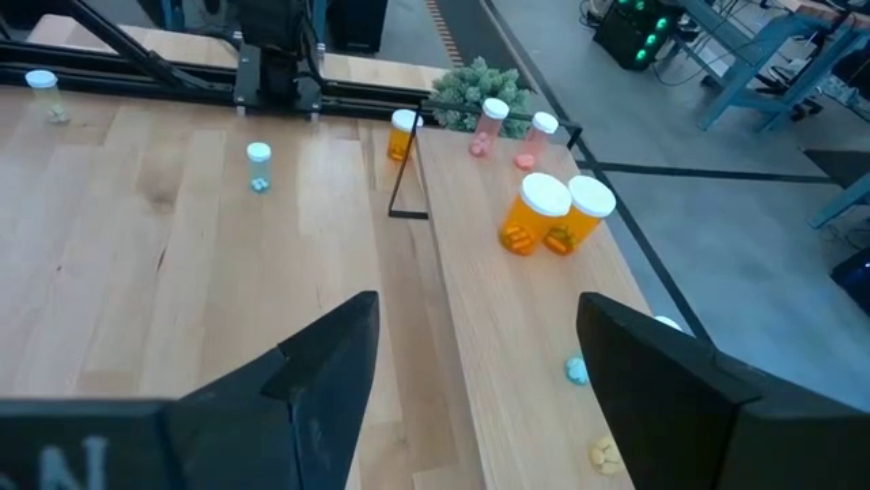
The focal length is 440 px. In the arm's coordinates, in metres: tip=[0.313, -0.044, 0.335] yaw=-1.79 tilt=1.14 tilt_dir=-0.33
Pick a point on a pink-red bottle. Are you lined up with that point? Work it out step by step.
Pink-red bottle: at (496, 109)
Where the gripper would land if lowered vertically: below the image
Gap right in the image ≈ 0.086 m
Gap up in the image ≈ 0.355 m
Image right, in the arm's axes = (cos(yaw), sin(yaw)) = (cos(-1.79), sin(-1.79)) = (-0.217, -0.976)
Image up, in the arm's axes = (-sin(yaw), cos(yaw)) = (0.976, -0.217)
Move = gap right × image right + gap up × image up = 0.086 × (-0.217, -0.976) + 0.355 × (0.976, -0.217) = (0.328, -0.161) m
Target = tip + move = (0.313, -0.044) + (0.328, -0.161) = (0.641, -0.205) m
Distance to move = √(0.328² + (-0.161)²) = 0.365 m
Lined up (within 0.02 m)? 0.365 ≥ 0.02, so no
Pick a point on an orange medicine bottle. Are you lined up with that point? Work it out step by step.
Orange medicine bottle: at (541, 203)
Where the gripper would land if lowered vertically: below the image
Gap right in the image ≈ 0.113 m
Gap up in the image ≈ 0.219 m
Image right, in the arm's axes = (cos(yaw), sin(yaw)) = (cos(-1.79), sin(-1.79)) = (-0.217, -0.976)
Image up, in the arm's axes = (-sin(yaw), cos(yaw)) = (0.976, -0.217)
Move = gap right × image right + gap up × image up = 0.113 × (-0.217, -0.976) + 0.219 × (0.976, -0.217) = (0.189, -0.158) m
Target = tip + move = (0.313, -0.044) + (0.189, -0.158) = (0.502, -0.202) m
Distance to move = √(0.189² + (-0.158)²) = 0.246 m
Lined up (within 0.02 m)? 0.246 ≥ 0.02, so no
